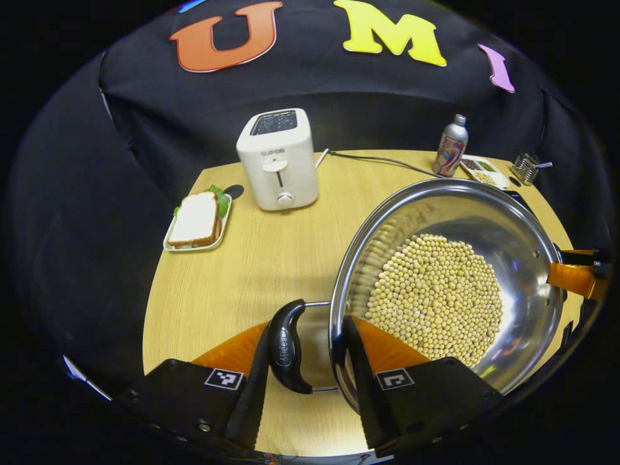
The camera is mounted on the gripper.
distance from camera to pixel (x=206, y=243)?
32.9 cm from the camera.
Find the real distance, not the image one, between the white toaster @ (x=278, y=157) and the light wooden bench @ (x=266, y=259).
Around 18.1 cm, point to point.
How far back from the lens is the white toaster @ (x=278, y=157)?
Approximately 29.0 cm.
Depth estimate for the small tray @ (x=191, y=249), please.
The small tray @ (x=191, y=249) sits about 32.6 cm away.
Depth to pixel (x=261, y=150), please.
The depth is 27.7 cm.
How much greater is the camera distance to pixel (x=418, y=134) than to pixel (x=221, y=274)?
The gap is 23.3 cm.
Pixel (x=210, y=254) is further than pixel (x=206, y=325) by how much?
8.4 cm more distance.
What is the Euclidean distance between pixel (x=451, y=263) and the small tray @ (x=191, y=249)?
Straight line: 39.3 cm.
